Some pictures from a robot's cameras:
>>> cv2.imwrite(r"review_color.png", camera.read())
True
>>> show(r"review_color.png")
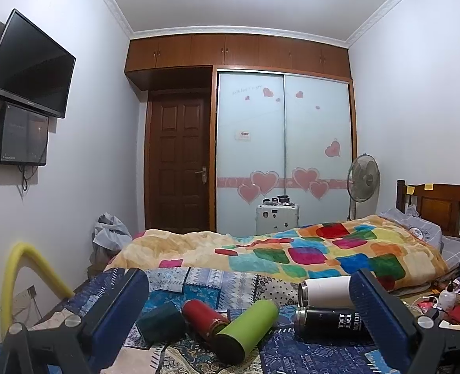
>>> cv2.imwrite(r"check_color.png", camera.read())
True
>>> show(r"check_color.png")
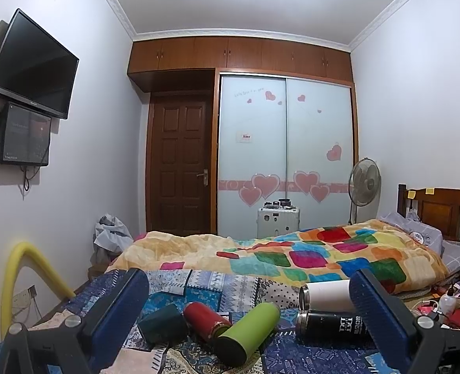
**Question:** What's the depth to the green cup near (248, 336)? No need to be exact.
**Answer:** Around 14 inches

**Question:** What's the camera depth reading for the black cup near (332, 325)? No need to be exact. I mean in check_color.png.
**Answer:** Around 14 inches

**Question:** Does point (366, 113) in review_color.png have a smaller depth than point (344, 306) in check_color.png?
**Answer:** Nope

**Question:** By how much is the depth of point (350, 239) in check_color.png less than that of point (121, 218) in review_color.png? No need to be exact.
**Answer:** 50 inches

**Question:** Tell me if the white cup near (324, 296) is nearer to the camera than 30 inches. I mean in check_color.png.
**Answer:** Yep

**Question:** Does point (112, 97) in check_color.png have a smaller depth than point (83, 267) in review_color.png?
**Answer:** Nope

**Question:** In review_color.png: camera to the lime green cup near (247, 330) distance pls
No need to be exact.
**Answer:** Around 14 inches

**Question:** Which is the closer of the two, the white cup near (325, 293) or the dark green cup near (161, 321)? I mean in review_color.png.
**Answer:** The dark green cup

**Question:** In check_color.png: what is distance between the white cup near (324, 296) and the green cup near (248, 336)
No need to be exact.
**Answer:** Around 8 inches

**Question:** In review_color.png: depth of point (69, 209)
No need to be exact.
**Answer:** Around 57 inches

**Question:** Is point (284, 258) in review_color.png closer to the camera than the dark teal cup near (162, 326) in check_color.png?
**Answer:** Nope

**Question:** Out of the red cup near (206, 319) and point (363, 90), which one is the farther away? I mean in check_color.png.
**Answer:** Point (363, 90)

